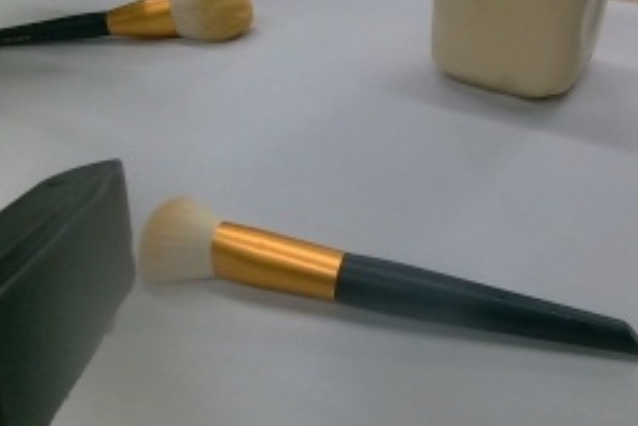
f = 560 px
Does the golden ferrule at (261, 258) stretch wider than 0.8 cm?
Yes

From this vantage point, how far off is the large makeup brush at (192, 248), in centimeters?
19.4 cm

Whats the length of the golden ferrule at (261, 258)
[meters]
0.044 m

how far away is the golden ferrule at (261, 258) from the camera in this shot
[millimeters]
192 mm

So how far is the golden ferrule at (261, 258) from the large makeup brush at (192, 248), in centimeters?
2.5 cm

